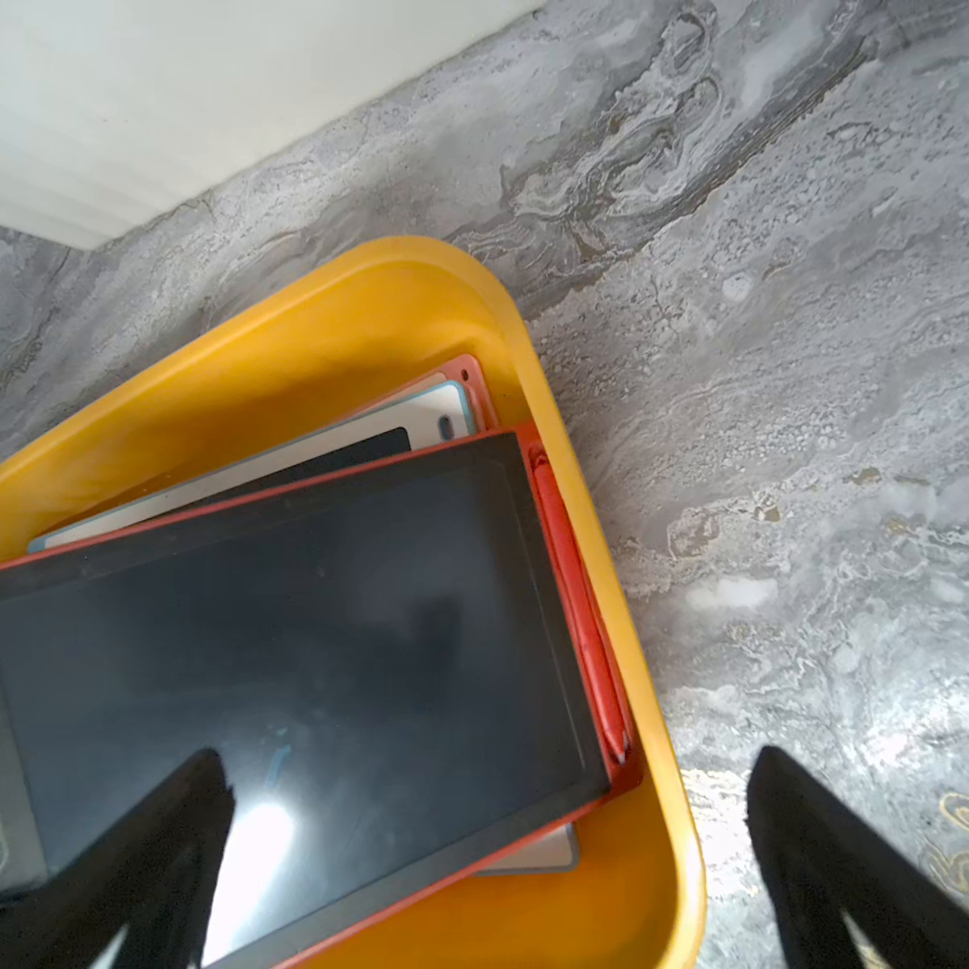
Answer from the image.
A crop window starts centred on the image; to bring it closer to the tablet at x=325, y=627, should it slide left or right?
left
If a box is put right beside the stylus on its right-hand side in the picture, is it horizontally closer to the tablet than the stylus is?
no
